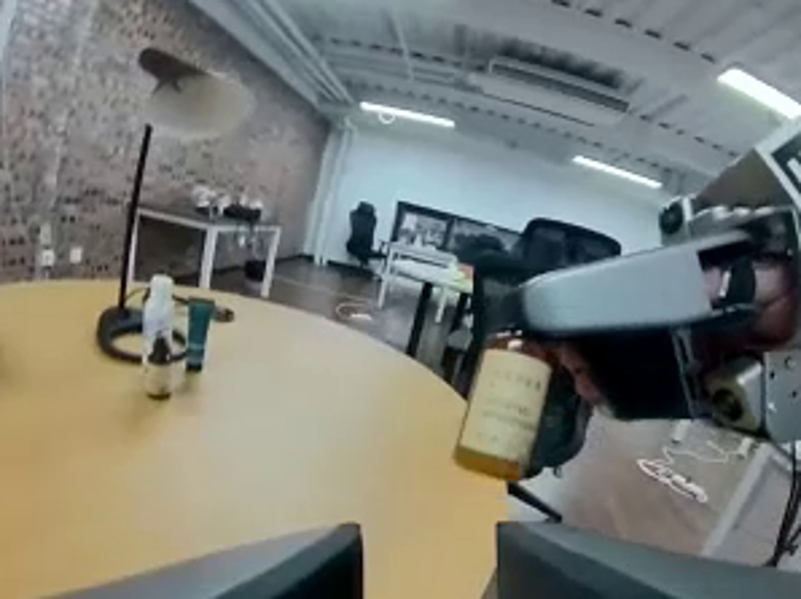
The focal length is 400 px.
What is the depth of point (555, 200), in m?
5.211
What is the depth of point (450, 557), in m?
0.348
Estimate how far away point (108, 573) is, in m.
0.224
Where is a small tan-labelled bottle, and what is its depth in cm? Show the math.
Position in the image: (509, 390)
Opposite edges: (487, 473), (524, 341)
Size in pixels = √((524 − 487)² + (473 − 341)²) = 137 px
Real size ≈ 5.2 cm
Distance from the camera = focal length × real size ÷ size in pixels = 400 × 5.2 ÷ 137 = 15.2 cm
